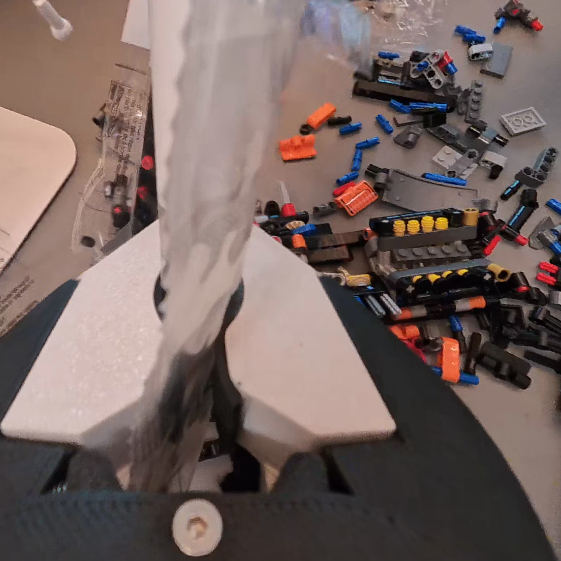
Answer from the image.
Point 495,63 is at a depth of thirty-three centimetres.
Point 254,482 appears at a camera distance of twenty-two centimetres.
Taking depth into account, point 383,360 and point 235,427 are three centimetres apart.
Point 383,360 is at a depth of eight centimetres.
